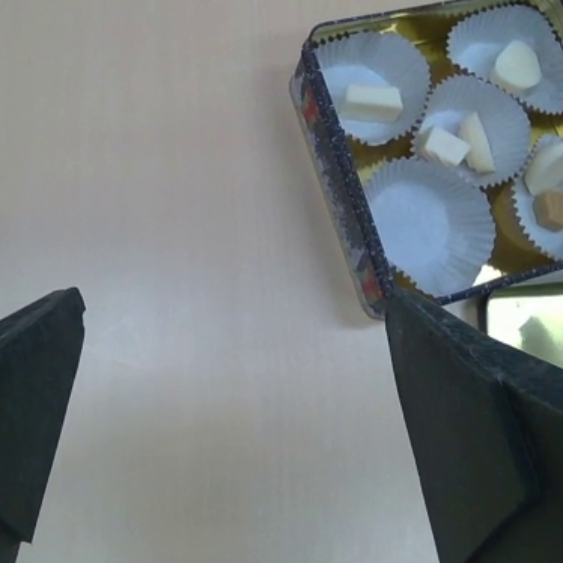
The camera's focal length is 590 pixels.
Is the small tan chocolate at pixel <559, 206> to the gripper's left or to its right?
right
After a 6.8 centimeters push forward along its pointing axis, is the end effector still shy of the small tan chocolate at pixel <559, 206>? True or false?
true
